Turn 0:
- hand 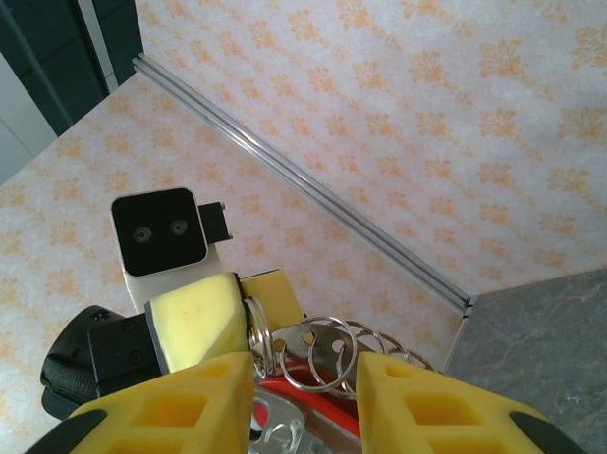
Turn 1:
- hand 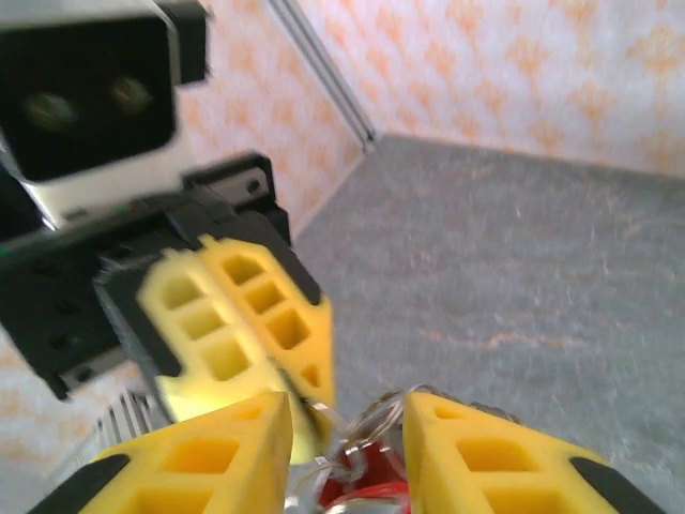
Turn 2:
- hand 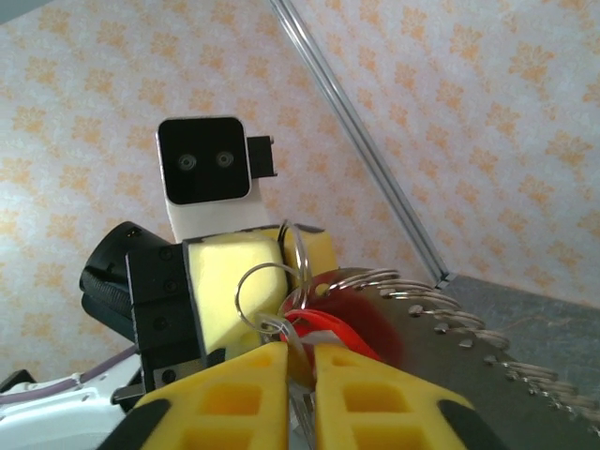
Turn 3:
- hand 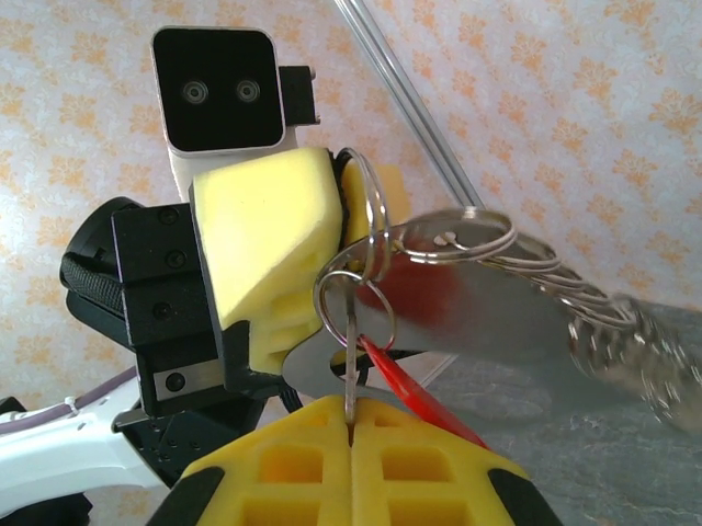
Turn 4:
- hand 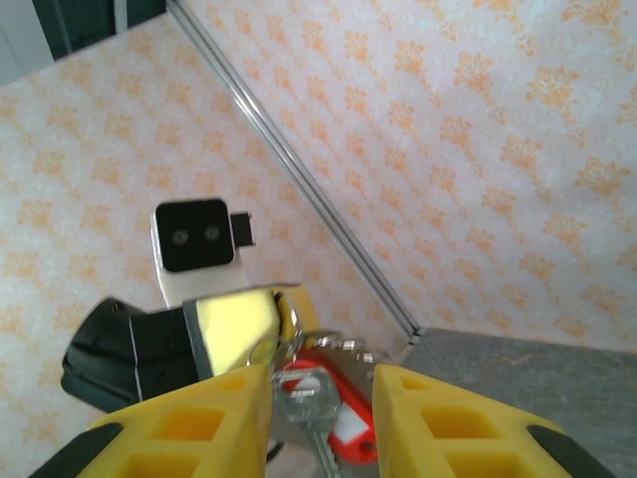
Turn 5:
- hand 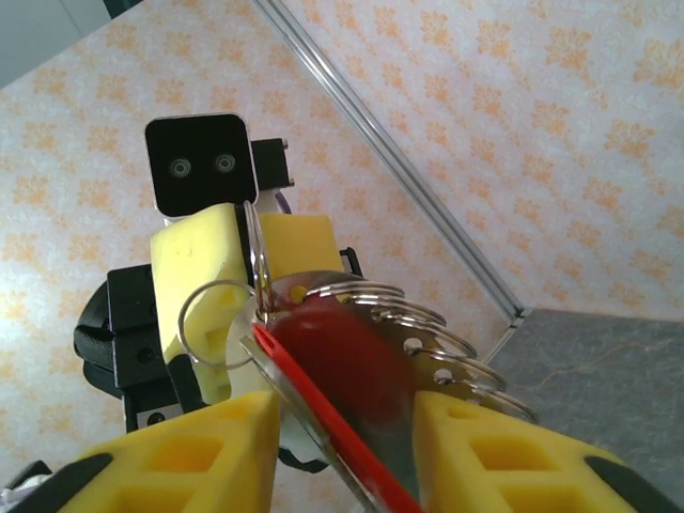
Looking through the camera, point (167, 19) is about 29.7 in away.
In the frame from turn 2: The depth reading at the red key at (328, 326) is 3.9 in.
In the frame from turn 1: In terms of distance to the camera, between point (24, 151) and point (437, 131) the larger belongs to point (437, 131).
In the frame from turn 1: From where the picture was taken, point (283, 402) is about 3.3 in away.
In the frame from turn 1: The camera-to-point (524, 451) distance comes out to 2.6 in.
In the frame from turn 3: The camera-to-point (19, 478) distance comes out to 11.2 in.
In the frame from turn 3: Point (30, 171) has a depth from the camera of 25.1 in.
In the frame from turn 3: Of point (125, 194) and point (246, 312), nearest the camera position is point (246, 312).
